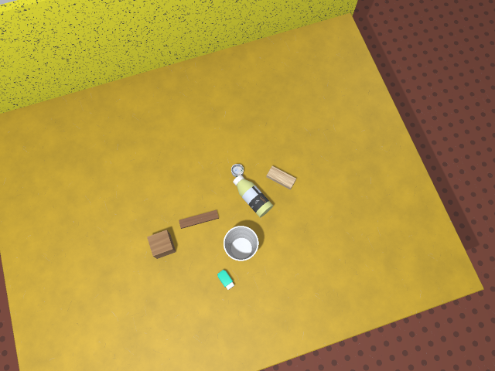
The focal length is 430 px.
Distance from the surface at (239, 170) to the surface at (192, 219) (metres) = 0.187
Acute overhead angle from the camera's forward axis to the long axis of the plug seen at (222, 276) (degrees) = 35
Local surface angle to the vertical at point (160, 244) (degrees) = 90
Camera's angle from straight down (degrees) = 17
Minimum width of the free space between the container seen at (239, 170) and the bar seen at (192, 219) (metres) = 0.106
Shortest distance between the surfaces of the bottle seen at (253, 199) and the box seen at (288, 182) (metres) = 0.044
